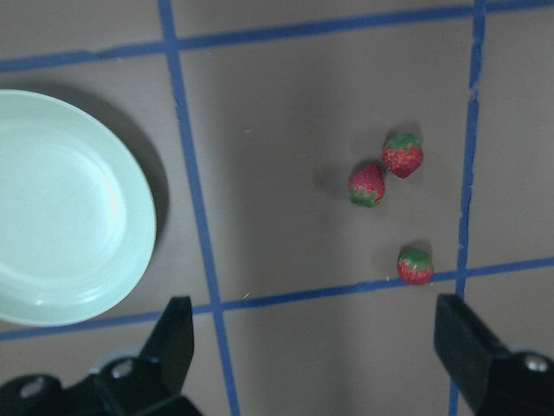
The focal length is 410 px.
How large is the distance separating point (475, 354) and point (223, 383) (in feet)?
1.188

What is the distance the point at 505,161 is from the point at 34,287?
431 millimetres

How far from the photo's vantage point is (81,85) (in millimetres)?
314

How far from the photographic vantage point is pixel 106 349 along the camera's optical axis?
402 millimetres

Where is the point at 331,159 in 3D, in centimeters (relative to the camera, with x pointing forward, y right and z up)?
(34.5, 4.1, 4.1)

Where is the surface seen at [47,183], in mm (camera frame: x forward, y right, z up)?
(332, -195, 19)

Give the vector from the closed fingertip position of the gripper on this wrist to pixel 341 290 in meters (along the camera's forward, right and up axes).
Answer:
(0.231, 0.044, -0.042)

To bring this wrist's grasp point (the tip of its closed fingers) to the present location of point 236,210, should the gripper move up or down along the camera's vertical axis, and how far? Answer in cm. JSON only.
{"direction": "up", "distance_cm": 3.6}

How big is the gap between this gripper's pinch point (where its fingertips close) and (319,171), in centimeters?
20.2

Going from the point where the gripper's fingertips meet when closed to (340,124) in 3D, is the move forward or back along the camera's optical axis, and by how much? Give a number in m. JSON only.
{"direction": "forward", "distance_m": 0.175}

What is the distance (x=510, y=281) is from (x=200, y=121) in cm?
33.0

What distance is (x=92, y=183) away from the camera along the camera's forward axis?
33.3 centimetres

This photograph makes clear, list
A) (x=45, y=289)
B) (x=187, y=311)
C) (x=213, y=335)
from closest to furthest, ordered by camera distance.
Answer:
1. (x=187, y=311)
2. (x=45, y=289)
3. (x=213, y=335)

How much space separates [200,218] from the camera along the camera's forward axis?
35.7 centimetres

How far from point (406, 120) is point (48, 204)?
1.005 ft

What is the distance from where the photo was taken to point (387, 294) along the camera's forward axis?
1.295 feet

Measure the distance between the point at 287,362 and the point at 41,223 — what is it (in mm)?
268

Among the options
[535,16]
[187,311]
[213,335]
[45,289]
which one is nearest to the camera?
[187,311]

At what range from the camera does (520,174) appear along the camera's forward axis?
358 mm

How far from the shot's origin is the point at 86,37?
11.91 inches

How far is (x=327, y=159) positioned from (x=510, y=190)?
16.9 cm

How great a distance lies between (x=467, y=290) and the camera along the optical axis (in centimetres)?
39.7

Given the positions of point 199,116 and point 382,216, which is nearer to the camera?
point 199,116

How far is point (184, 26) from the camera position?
0.303m

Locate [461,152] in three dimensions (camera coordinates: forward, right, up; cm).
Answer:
(34.8, 15.3, 4.7)

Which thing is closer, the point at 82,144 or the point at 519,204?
the point at 82,144
